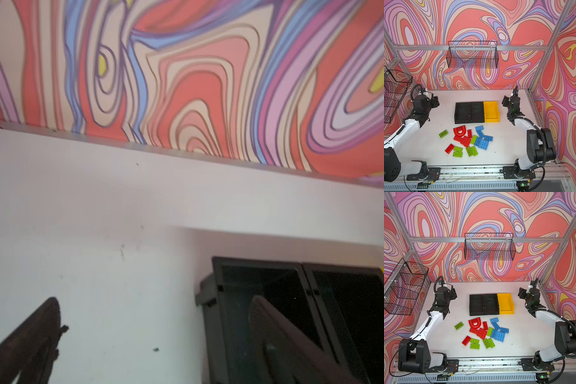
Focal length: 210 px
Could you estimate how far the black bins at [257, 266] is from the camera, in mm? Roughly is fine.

293

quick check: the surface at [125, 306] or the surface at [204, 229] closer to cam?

surface at [125, 306]

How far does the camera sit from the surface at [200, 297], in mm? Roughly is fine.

295

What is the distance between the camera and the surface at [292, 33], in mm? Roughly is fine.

356

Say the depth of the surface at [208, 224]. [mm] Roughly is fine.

387

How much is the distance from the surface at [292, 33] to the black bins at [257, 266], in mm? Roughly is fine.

325

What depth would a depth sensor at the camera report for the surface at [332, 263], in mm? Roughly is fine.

425

